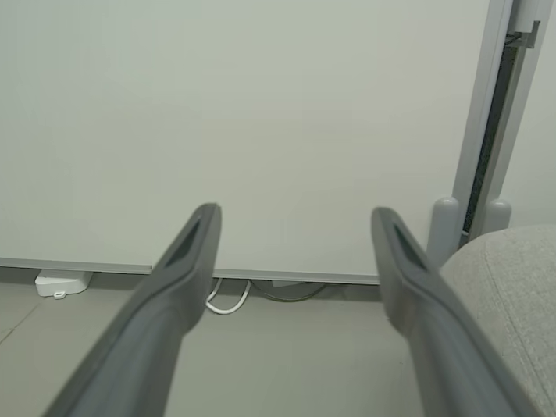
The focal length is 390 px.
Query: From the viewpoint of this shot, is the seat under 10 cm away? Yes or no?
Result: No
Query: What's the length of the vector from the spot at column 279, row 290 to the spot at column 459, row 93 in centimetres? Leave out the unit.
Result: 48.4
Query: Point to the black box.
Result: Not in the image
